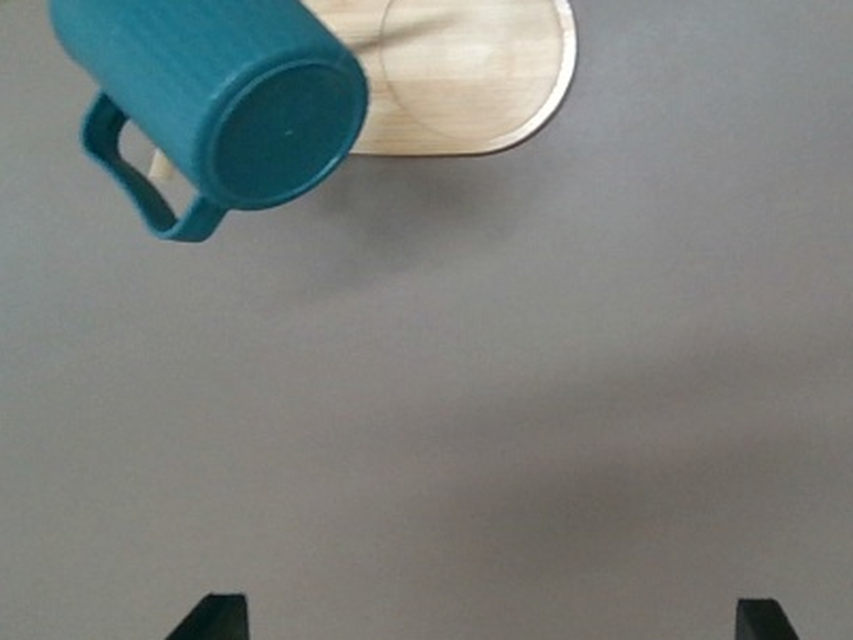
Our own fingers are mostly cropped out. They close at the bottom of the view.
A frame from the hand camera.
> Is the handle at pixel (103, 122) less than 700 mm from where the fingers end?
Yes.
